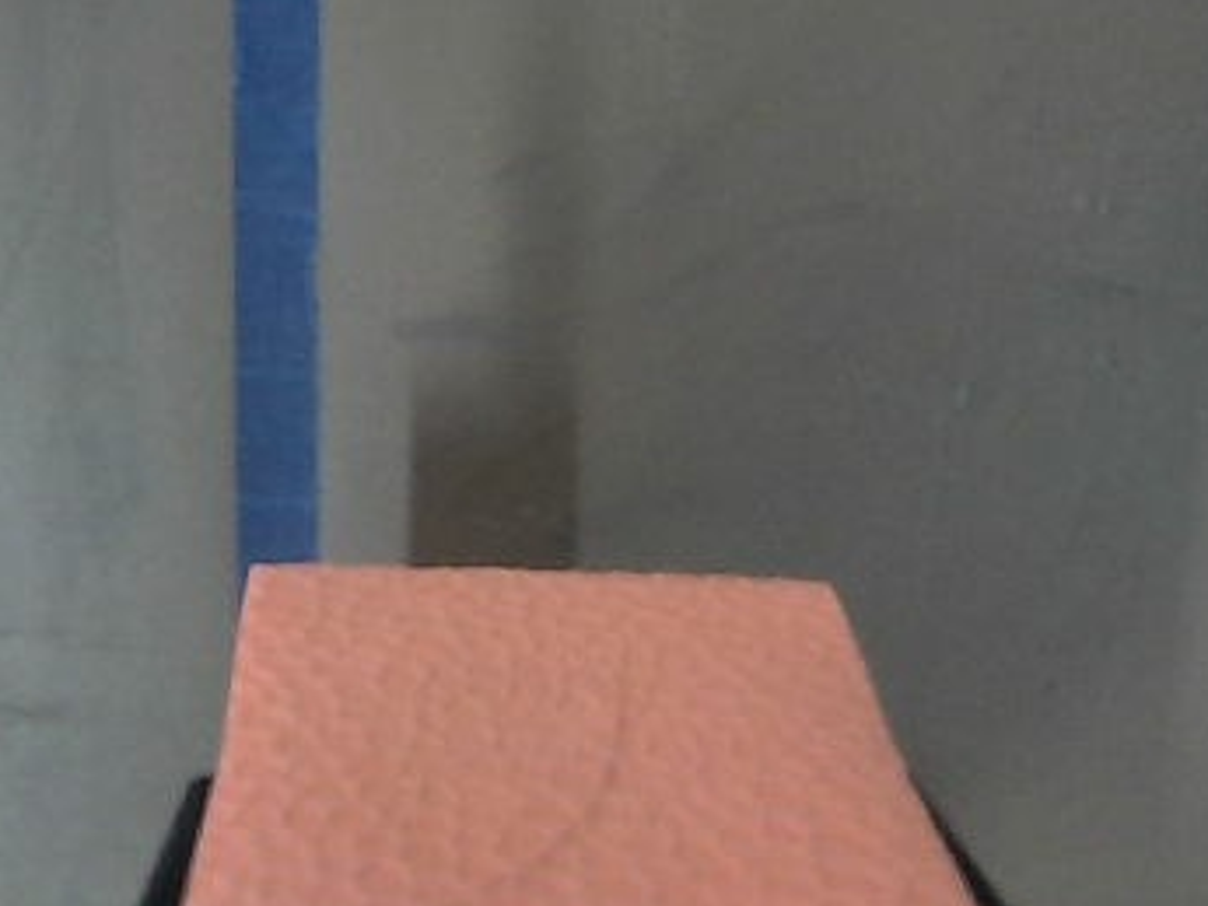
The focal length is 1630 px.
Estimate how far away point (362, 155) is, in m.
0.188
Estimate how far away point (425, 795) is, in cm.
13.7
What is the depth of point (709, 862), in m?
0.130
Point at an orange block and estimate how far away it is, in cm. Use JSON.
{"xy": [561, 837], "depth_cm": 13.3}
